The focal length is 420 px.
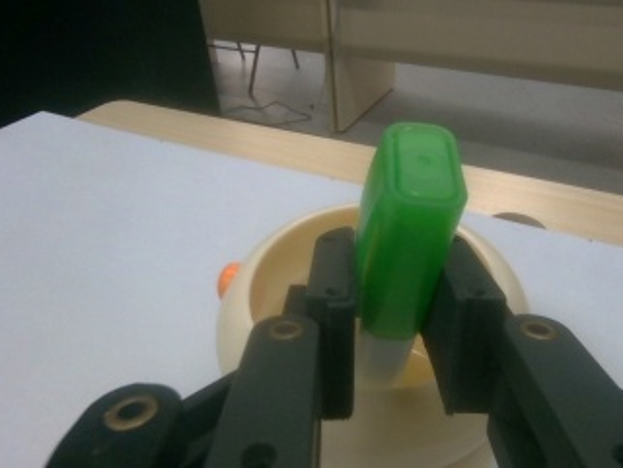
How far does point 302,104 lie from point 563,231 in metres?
1.81

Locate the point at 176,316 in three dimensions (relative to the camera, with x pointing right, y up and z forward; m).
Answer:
(-0.080, -0.050, 0.260)

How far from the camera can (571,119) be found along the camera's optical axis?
1722mm

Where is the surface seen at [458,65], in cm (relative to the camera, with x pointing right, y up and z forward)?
(47.9, 54.8, 133.6)

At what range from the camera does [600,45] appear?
3.629 feet

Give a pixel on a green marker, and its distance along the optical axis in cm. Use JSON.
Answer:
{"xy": [407, 229], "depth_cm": 7.4}

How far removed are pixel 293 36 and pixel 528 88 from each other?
1202 millimetres

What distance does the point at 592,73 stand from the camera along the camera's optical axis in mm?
1154

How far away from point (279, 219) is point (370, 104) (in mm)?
1745

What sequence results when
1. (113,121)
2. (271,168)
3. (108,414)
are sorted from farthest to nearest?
(113,121) → (271,168) → (108,414)

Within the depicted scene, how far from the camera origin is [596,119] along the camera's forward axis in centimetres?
170.5

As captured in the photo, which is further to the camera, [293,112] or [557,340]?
[293,112]

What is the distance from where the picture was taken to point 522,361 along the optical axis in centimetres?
6.0

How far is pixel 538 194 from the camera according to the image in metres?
0.35

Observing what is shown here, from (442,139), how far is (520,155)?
168.3cm

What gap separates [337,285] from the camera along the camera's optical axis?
80 millimetres

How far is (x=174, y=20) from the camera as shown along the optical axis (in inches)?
45.50

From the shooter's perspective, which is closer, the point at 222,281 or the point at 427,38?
the point at 222,281
